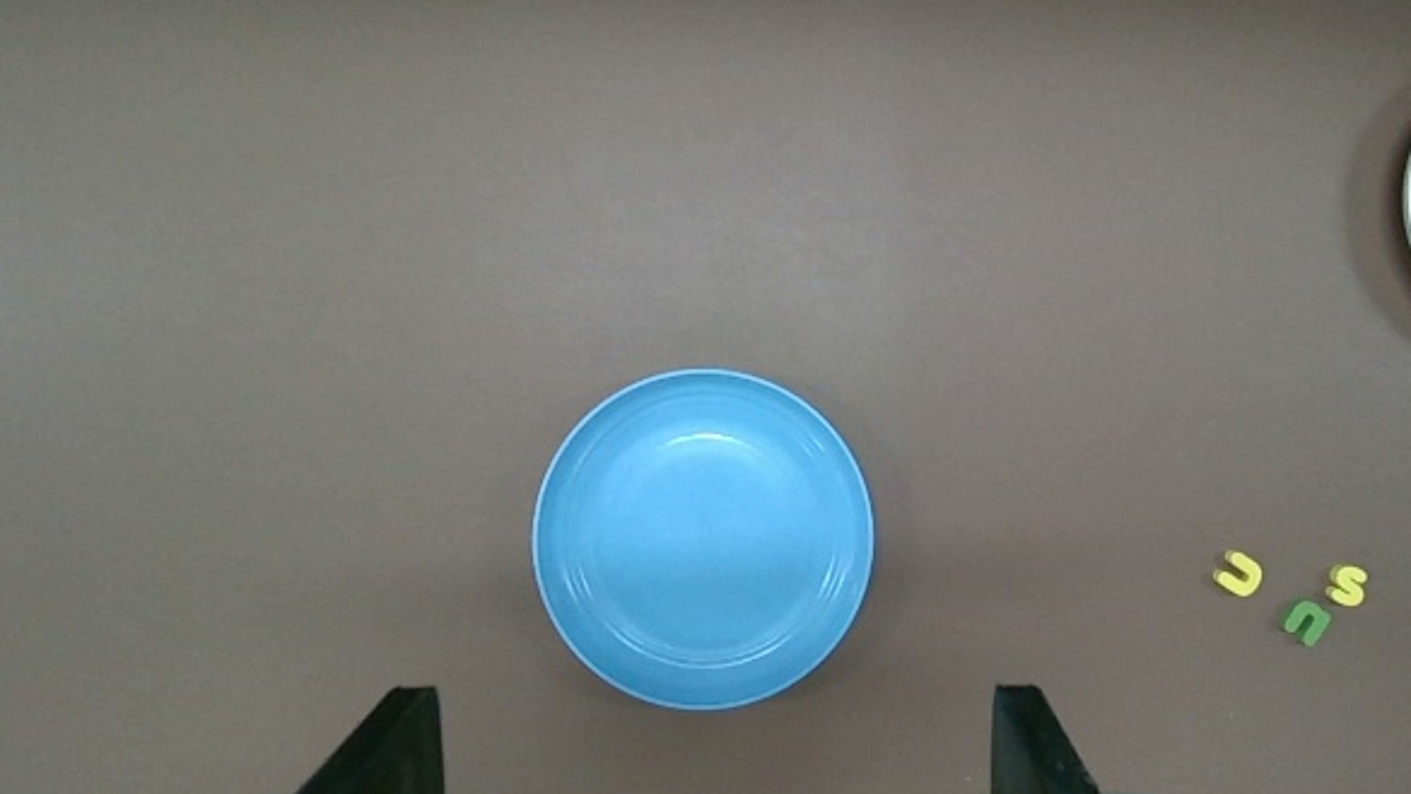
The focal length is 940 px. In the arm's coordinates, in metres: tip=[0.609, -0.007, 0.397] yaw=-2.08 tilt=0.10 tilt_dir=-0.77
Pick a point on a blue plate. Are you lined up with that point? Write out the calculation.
Blue plate: pixel (705, 515)
Going straight down, the gripper lands at: (747, 458)
Gap right in the picture: about -0.026 m
Gap up in the picture: about -0.034 m
Picture right, in the arm's axes = (cos(yaw), sin(yaw)) = (cos(-2.08), sin(-2.08)) = (-0.487, -0.873)
Picture up, in the arm's axes = (-sin(yaw), cos(yaw)) = (0.873, -0.487)
Move = gap right * picture right + gap up * picture up = -0.026 * (-0.487, -0.873) + (-0.034) * (0.873, -0.487) = (-0.017, 0.039) m
Goal = tip + move = (0.609, -0.007) + (-0.017, 0.039) = (0.592, 0.032) m
Distance to move = sqrt((-0.017)^2 + 0.039^2) = 0.043 m
Lined up (within 0.02 m)? 0.043 >= 0.02, so no
